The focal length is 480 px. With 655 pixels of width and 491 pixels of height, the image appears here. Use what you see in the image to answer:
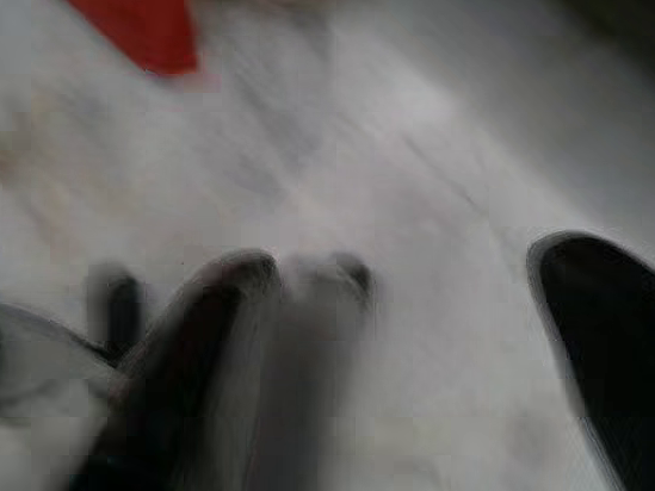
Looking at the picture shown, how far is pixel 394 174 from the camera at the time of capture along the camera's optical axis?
0.60 m

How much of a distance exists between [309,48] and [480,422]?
1.713 feet

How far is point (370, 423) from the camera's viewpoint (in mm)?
622

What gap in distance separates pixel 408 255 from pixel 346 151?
15.3 centimetres

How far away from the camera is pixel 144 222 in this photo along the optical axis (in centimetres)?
65.0

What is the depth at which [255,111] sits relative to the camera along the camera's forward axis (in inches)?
24.39

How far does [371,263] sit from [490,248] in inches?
5.86

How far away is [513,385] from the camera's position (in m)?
0.60

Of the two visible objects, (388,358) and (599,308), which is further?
(388,358)

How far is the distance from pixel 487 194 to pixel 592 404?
53.8 centimetres

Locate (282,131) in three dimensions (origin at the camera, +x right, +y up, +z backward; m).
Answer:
(-0.059, 0.147, -0.616)

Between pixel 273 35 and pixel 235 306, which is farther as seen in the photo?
pixel 273 35

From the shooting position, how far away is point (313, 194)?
61.5cm

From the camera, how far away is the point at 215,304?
0.234ft

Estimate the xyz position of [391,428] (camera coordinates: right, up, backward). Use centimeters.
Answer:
(8.3, -23.7, -62.1)

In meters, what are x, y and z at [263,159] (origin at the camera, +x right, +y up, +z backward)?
(-0.084, 0.113, -0.623)

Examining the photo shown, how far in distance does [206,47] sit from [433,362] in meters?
0.50

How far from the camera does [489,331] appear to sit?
1.952ft

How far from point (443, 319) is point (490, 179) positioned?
7.27 inches

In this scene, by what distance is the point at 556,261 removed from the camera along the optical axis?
89 millimetres

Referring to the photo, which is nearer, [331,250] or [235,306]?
[235,306]
